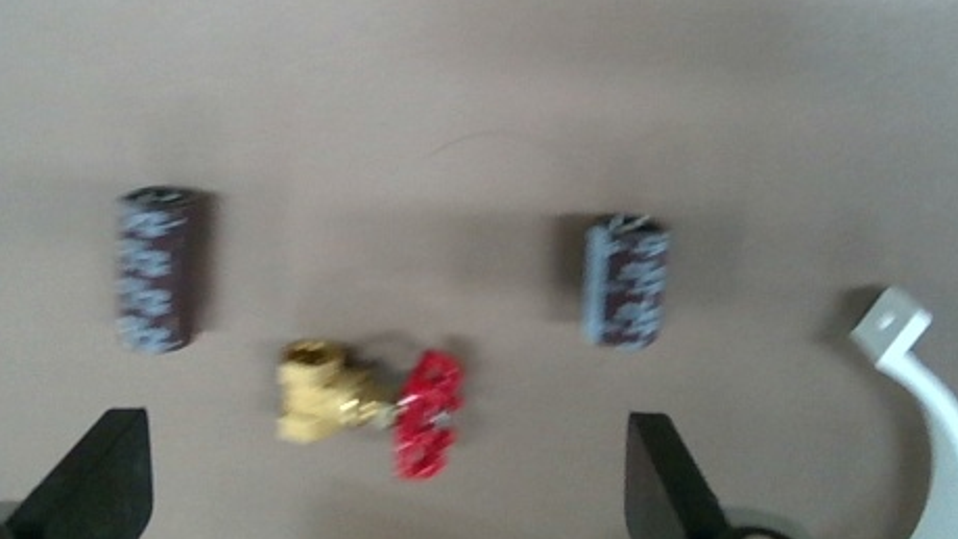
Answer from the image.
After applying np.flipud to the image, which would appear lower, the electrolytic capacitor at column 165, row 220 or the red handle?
the electrolytic capacitor
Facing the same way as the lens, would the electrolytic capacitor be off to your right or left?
left
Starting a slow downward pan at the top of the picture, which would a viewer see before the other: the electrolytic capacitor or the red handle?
the electrolytic capacitor
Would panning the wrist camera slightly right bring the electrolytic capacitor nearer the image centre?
no
